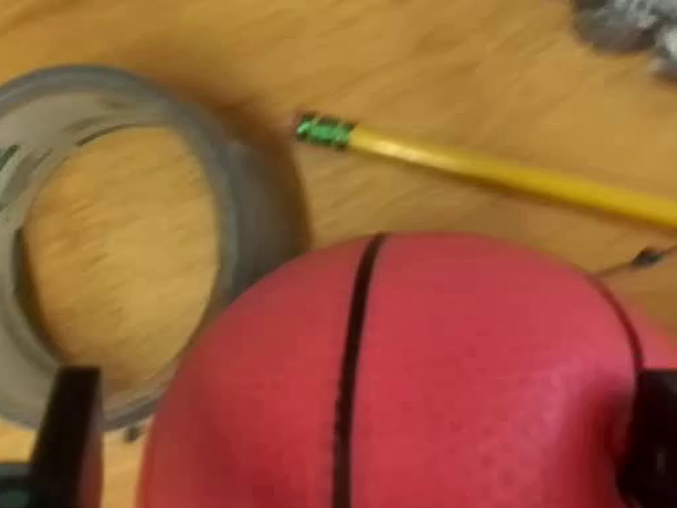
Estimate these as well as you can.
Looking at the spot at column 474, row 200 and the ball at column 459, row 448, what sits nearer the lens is the ball at column 459, row 448.
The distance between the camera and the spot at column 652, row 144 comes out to 25.5 centimeters.
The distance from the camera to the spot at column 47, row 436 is 12.7 centimeters.
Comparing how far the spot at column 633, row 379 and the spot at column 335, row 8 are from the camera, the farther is the spot at column 335, row 8.
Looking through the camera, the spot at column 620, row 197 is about 24.8 centimeters away.
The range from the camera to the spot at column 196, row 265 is 27.3 centimeters.
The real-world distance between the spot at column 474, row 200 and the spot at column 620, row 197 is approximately 3.5 centimeters.
